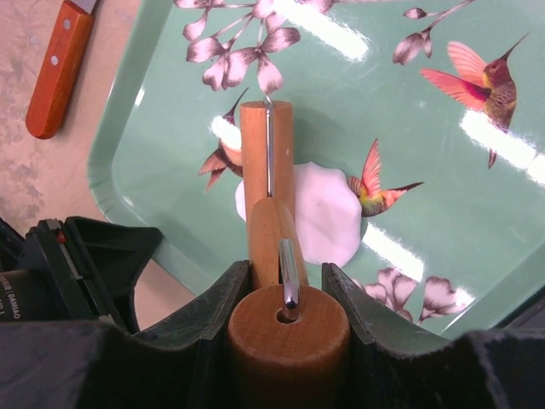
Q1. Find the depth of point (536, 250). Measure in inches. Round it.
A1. Approximately 8 in.

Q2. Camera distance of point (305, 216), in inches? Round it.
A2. 10 in.

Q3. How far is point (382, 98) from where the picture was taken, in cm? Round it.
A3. Its depth is about 22 cm.

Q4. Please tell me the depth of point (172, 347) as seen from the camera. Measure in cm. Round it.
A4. Roughly 7 cm.

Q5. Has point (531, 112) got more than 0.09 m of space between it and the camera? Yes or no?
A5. Yes

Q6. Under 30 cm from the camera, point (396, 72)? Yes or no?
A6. Yes

